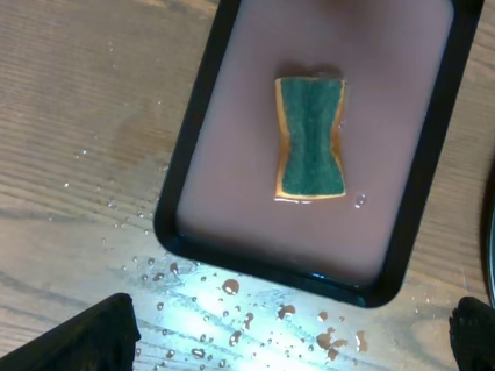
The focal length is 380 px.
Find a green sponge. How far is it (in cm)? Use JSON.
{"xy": [310, 98], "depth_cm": 28.4}
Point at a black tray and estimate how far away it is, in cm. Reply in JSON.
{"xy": [382, 286], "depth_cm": 31.5}
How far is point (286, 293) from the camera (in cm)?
31.4
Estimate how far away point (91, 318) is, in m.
0.077
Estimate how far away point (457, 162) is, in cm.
32.4
